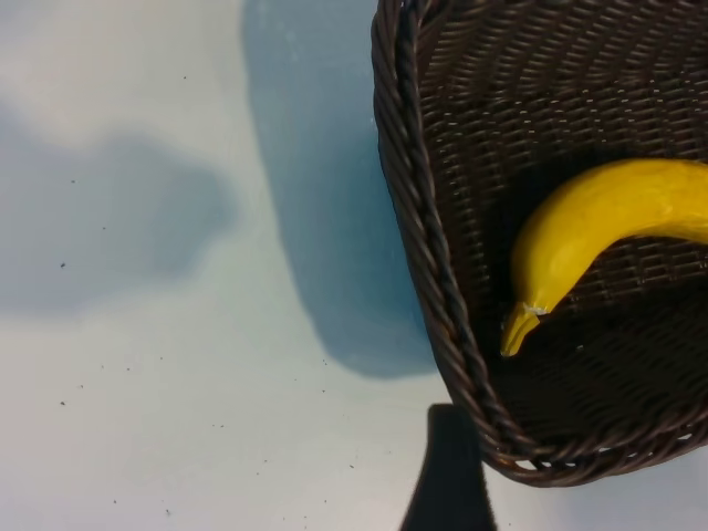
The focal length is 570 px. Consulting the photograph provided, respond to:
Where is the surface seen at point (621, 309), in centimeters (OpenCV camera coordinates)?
(15.1, 3.4, 33.6)

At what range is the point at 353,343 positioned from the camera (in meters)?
0.32

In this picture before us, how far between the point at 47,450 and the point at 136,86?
18.9 cm

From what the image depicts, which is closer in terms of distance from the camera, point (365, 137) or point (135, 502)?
point (135, 502)

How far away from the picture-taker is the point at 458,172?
0.33 metres

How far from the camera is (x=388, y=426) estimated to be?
1.032 feet

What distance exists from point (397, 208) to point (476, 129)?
0.13m

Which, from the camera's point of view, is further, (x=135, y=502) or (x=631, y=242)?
(x=631, y=242)

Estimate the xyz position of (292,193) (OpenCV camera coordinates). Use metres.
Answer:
(-0.039, -0.033, 0.324)

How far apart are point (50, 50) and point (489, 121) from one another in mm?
243

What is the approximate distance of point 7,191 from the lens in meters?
0.29

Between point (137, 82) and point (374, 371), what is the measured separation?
204 mm

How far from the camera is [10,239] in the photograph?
0.929ft

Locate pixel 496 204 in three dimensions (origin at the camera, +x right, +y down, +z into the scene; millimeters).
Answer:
(79, -27, 335)

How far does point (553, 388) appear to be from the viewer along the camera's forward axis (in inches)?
10.94

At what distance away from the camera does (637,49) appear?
0.35m

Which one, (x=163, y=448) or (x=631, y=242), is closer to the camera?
(x=163, y=448)

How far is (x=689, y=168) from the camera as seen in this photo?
318 millimetres

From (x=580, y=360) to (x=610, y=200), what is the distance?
8.5 cm

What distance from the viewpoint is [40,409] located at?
0.27m

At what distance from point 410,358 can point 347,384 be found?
0.128 feet
